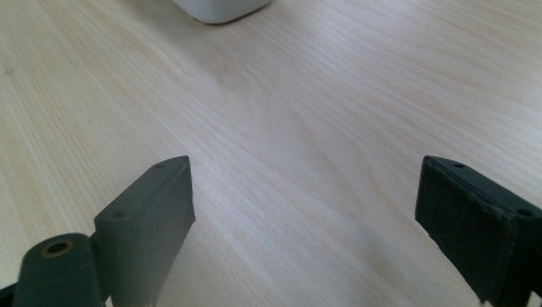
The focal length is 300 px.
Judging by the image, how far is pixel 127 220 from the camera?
63 mm

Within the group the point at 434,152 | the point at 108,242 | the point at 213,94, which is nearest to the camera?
the point at 108,242

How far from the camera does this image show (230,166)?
5.92 inches

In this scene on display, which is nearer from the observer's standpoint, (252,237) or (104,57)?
(252,237)

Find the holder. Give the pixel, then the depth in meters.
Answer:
[216,3], 0.196 meters

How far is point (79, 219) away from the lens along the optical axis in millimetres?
136

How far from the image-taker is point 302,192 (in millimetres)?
142

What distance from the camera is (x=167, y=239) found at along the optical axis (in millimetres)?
78

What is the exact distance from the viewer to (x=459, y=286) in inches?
4.62

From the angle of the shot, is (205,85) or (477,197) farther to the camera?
(205,85)

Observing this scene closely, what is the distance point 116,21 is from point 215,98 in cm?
11.2

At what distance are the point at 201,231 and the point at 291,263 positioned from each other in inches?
1.62

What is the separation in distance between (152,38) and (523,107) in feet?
0.776

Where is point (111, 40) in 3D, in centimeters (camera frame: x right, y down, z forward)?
(-10.9, -7.7, 20.8)

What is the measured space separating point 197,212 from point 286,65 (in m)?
0.107

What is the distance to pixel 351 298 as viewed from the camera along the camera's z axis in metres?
0.116

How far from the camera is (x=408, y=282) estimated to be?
11.9 centimetres

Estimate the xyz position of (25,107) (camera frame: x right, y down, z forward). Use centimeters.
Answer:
(-14.0, -2.7, 17.4)
